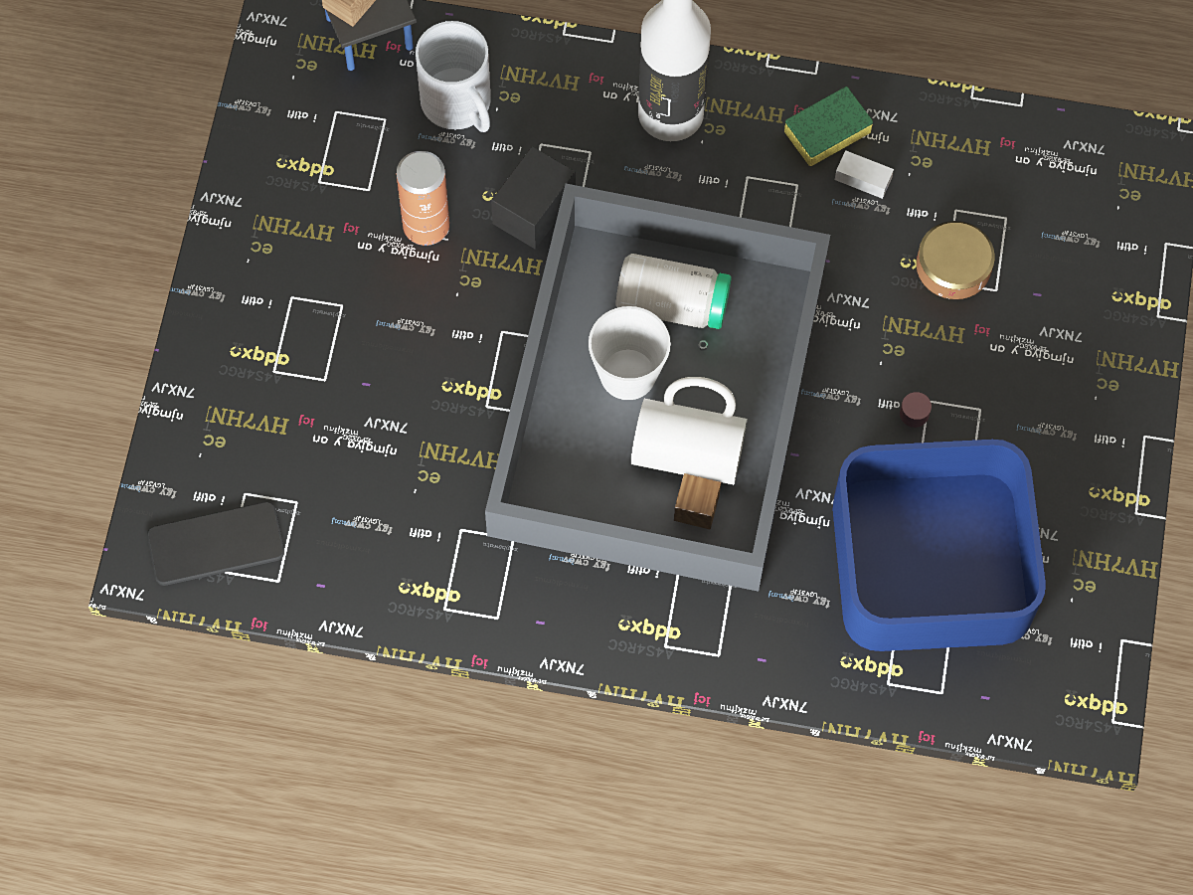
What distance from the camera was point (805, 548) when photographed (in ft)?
10.152

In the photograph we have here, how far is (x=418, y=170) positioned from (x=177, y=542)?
1.579 feet

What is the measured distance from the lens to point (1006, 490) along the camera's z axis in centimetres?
311.8

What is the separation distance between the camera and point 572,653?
3047 millimetres

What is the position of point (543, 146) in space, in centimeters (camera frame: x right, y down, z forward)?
(-6.1, -34.6, 327.9)

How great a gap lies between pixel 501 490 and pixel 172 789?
0.937 m

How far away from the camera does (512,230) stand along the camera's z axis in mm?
3221

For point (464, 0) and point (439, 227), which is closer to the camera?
point (439, 227)

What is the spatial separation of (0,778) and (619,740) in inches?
32.16

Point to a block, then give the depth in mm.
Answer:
(864, 174), 3242 mm

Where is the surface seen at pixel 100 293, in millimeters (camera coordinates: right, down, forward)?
(-698, -216, 4021)

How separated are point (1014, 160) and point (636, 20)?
1054 millimetres

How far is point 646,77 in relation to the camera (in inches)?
125.07

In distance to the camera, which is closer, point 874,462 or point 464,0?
point 874,462

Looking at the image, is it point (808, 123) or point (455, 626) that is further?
point (808, 123)

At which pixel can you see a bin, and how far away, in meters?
(937, 545), 3.093 meters

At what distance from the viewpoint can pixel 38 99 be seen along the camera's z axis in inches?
162.91

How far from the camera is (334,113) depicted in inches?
129.65

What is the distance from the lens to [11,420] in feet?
12.949
